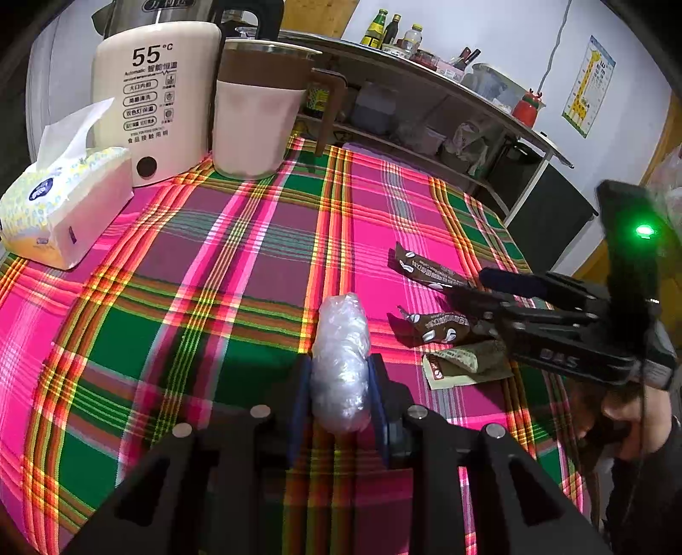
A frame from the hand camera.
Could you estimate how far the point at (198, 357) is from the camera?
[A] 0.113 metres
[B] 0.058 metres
A
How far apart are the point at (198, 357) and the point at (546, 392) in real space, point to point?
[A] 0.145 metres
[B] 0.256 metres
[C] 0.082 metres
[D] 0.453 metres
B
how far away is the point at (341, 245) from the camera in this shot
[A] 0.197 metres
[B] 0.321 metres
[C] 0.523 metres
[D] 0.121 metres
A
